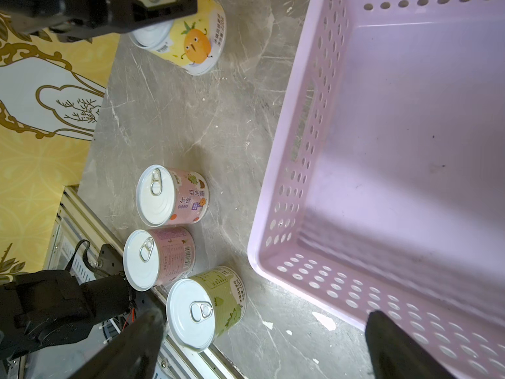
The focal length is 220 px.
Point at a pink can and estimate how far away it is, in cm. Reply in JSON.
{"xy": [190, 199], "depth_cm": 28.8}
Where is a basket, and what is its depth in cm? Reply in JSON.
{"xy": [278, 169], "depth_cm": 18.4}
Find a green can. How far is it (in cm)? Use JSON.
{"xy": [221, 298], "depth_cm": 24.6}
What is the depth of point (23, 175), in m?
0.463
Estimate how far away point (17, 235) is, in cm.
49.8
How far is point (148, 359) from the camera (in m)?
0.089
